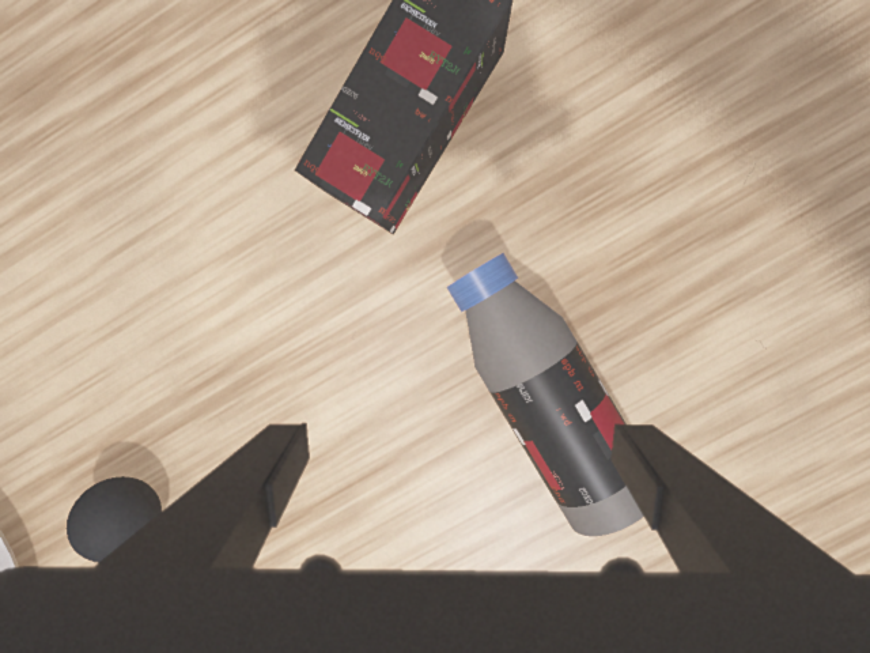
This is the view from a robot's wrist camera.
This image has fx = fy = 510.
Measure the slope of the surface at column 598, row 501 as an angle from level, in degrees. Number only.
16

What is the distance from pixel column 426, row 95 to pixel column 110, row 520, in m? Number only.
0.233

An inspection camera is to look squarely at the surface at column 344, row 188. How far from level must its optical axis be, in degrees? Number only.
90

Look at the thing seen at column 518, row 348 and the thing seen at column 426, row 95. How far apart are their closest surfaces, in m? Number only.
0.037

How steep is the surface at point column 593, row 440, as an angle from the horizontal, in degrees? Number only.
13

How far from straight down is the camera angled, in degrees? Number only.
5

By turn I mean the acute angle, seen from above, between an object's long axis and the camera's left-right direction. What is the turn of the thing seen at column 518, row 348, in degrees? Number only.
59

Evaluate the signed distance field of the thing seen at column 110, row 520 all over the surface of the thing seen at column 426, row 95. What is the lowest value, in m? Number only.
0.170

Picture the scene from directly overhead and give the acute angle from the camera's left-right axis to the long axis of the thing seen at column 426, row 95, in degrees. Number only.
58

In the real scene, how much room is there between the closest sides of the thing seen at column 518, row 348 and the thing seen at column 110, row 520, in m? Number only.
0.172

